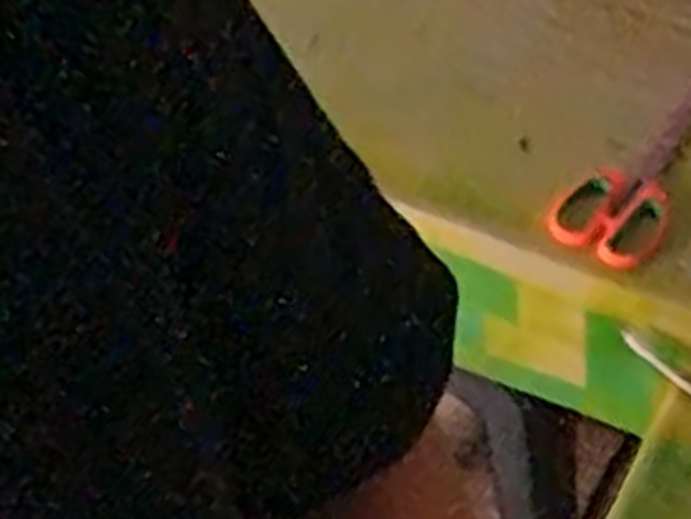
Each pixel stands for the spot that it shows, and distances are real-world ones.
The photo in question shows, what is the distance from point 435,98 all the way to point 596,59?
0.410 ft

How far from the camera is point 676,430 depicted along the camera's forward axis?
2.398ft

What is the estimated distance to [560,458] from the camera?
2.957ft

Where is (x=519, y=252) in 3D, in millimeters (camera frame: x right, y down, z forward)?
(115, -6, 805)

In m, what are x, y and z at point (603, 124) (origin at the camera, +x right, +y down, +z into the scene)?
(0.184, -0.099, 0.861)

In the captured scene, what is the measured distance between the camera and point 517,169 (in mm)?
840

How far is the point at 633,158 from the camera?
83.7 centimetres

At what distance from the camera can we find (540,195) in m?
0.828

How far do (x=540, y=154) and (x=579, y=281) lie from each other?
109mm

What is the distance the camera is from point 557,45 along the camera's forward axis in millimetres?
921

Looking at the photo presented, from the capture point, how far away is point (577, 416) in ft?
2.975

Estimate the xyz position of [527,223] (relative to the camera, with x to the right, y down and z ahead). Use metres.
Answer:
(0.120, -0.025, 0.807)

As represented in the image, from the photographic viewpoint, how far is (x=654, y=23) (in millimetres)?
909

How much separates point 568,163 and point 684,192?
0.277 feet

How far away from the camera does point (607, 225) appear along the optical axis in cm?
80.5
